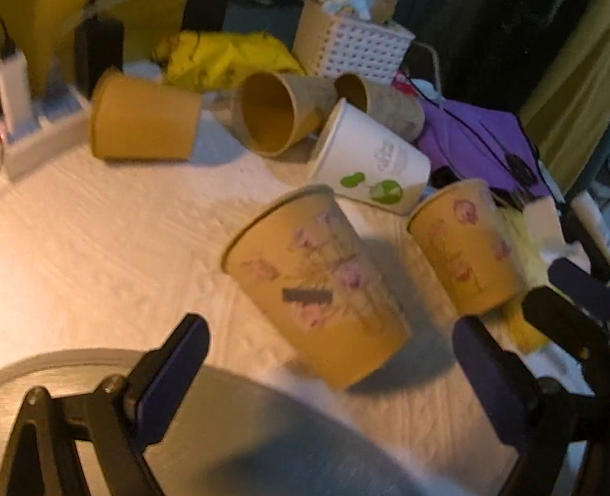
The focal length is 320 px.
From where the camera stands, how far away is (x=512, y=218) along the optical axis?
219 millimetres

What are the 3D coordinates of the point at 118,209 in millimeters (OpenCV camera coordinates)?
(-127, -24, 187)

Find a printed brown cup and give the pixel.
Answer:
(387, 103)

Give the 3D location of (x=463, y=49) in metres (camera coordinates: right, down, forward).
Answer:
(0.464, -0.591, 0.719)

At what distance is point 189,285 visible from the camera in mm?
172

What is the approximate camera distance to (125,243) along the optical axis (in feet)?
0.57

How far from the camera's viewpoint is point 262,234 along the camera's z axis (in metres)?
0.13

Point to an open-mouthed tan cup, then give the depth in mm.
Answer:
[278,110], 245 mm

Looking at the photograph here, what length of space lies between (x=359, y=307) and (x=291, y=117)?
180 millimetres

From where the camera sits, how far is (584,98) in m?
0.53

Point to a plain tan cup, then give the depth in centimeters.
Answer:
[145,120], 18.3 centimeters

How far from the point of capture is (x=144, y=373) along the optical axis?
79 millimetres

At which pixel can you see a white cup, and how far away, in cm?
(372,156), 20.4 cm

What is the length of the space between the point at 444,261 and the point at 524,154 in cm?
28.5

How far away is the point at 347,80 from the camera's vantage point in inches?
10.10

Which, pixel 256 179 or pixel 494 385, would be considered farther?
pixel 256 179

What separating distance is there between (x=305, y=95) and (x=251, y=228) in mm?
137

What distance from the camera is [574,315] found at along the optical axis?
94mm

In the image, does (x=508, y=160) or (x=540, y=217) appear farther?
(x=508, y=160)
